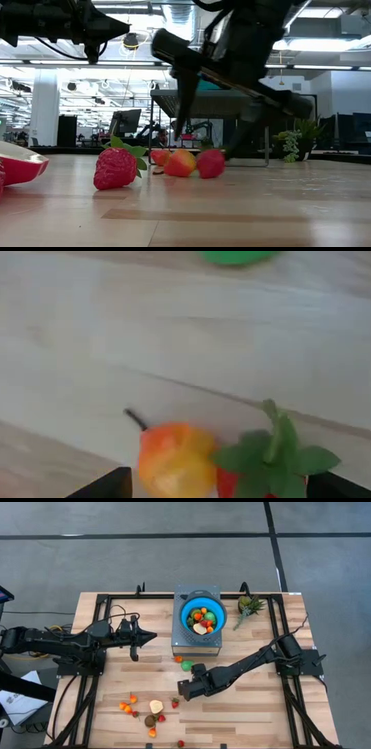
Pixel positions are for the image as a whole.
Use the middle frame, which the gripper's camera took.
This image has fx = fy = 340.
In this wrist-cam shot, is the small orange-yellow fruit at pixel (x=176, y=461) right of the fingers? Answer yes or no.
no
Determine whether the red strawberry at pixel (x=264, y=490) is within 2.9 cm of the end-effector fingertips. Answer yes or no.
yes
